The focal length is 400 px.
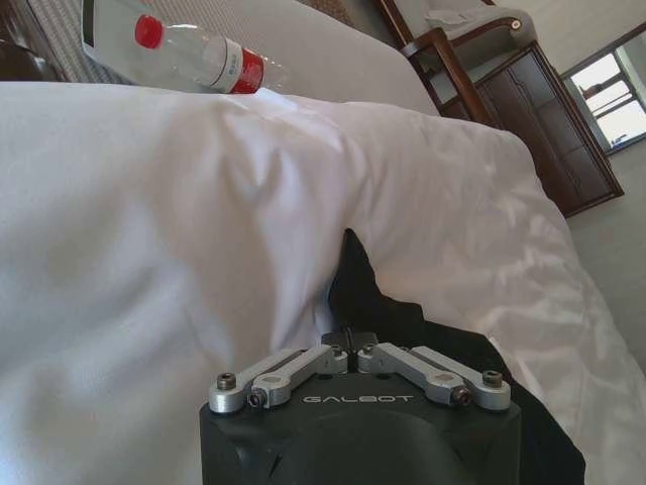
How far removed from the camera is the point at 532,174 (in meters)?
1.325

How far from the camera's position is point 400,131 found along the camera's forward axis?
0.369 meters

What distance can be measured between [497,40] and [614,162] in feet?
4.132

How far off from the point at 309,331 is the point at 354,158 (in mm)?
122

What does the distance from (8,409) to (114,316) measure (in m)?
0.037

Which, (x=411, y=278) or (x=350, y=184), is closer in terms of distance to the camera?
(x=350, y=184)

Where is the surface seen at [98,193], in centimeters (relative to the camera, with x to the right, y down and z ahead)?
(-7.7, -1.8, 13.4)

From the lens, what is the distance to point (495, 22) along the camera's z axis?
2436 mm

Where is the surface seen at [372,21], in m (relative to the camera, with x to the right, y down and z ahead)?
(0.357, -1.701, 2.974)

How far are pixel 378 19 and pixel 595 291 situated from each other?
2694 mm

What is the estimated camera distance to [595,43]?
277.3 centimetres

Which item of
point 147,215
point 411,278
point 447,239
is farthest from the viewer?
point 447,239

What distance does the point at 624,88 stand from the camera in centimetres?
274.5

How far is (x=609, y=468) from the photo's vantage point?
54.8 cm

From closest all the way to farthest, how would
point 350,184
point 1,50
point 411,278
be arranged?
point 1,50, point 350,184, point 411,278

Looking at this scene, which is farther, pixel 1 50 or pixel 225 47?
pixel 225 47

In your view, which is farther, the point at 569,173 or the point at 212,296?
the point at 569,173

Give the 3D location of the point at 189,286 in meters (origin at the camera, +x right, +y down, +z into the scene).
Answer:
(-0.054, 0.015, 0.158)

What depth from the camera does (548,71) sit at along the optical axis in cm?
257.6

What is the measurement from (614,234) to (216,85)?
3406 millimetres

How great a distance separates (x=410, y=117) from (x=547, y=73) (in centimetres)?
271.7

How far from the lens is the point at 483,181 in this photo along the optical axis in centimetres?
61.2

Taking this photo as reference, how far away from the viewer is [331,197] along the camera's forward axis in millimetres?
247
